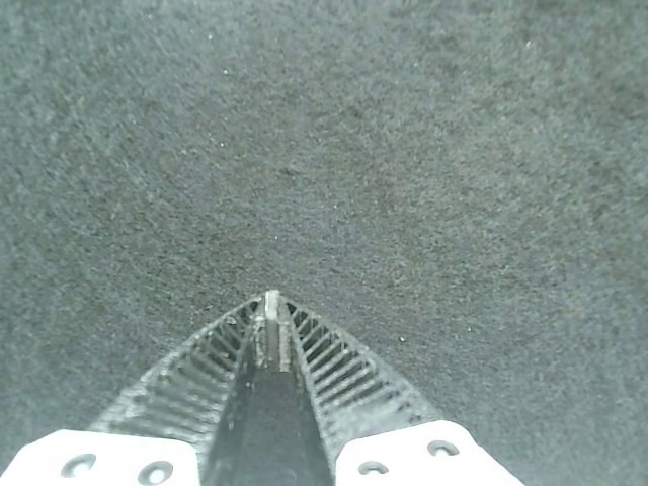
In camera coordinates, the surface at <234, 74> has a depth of 13.6cm.
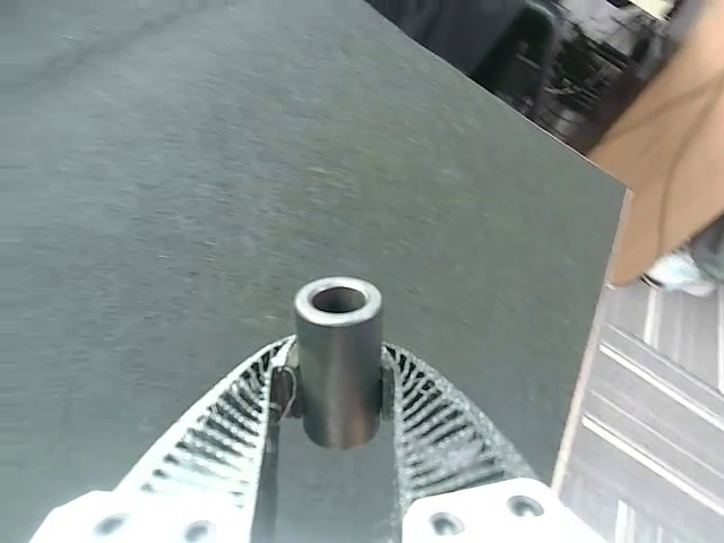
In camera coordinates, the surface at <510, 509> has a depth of 7.8cm.
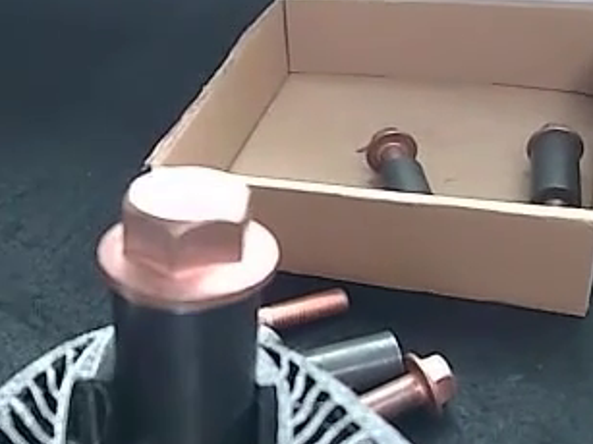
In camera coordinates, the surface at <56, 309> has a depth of 32.7cm.
